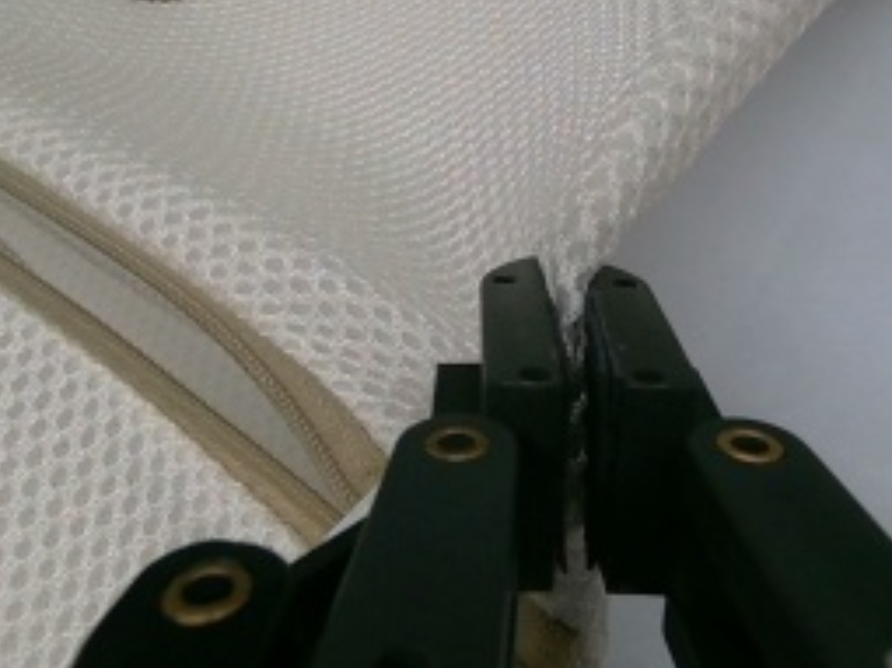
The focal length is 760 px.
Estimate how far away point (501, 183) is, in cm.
14.9
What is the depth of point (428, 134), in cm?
16.4
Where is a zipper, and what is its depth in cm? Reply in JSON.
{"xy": [68, 253], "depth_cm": 12.7}
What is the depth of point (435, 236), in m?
0.142
